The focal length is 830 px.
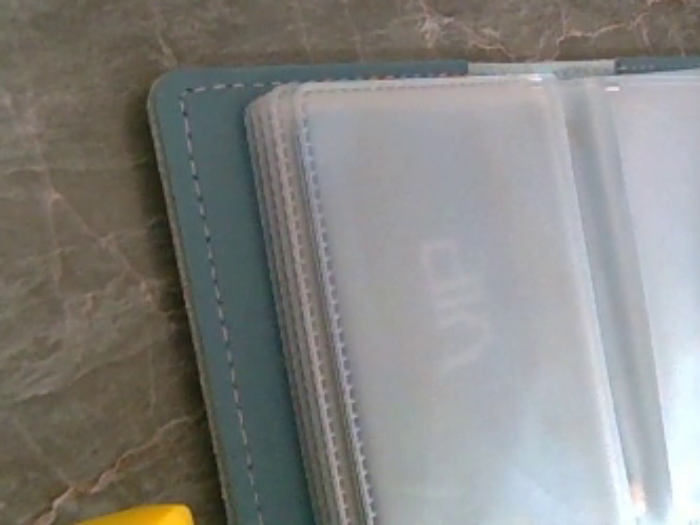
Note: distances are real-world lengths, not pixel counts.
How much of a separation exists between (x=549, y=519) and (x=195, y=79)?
0.302 feet

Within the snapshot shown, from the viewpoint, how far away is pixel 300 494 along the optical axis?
4.79 inches

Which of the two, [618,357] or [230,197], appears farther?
[618,357]

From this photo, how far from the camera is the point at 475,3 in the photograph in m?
0.157

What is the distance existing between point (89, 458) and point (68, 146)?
0.136ft

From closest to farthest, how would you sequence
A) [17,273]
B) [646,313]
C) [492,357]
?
[17,273], [492,357], [646,313]

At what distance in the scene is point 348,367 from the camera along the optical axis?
122mm

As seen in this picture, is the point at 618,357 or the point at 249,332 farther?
the point at 618,357

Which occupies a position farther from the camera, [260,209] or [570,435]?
[570,435]

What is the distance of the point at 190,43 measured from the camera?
12.6 centimetres

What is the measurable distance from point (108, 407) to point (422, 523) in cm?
4.9

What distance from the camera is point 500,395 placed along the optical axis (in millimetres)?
137

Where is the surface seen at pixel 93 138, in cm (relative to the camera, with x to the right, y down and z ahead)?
(-3.5, -1.7, 11.7)

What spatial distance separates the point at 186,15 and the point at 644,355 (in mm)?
104

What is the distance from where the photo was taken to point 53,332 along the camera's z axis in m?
0.113

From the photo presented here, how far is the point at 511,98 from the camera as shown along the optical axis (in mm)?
145

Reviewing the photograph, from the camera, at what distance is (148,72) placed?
0.123 meters

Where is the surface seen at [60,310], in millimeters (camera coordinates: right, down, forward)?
(-38, 6, 114)

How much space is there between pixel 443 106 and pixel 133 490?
0.075 m

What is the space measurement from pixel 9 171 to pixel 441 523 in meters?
0.080

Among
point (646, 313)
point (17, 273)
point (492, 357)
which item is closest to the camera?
point (17, 273)

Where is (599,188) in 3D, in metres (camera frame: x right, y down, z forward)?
(0.048, -0.014, 0.156)

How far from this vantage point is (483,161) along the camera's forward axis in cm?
14.0
